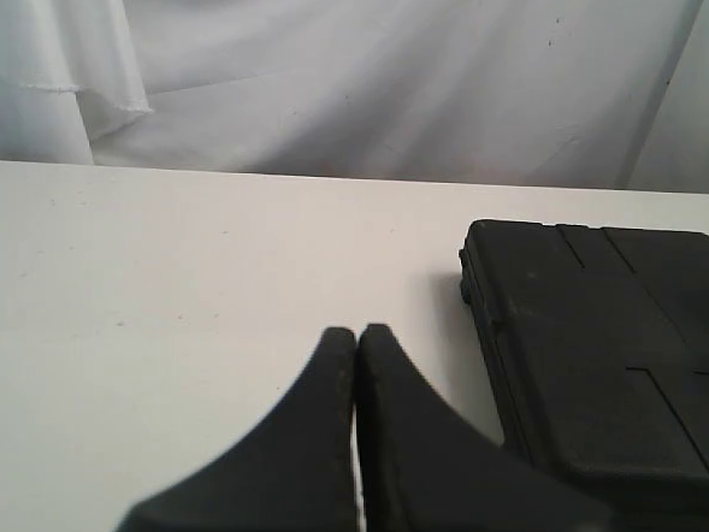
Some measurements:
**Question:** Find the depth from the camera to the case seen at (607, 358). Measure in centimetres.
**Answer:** 33.6 cm

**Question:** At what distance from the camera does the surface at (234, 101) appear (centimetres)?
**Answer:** 75.1 cm

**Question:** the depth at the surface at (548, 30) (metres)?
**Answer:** 0.733 m

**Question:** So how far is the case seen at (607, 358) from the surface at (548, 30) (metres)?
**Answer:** 0.536 m

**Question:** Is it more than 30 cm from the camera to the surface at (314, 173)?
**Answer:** yes

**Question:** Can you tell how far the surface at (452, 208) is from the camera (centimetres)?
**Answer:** 63.4 cm

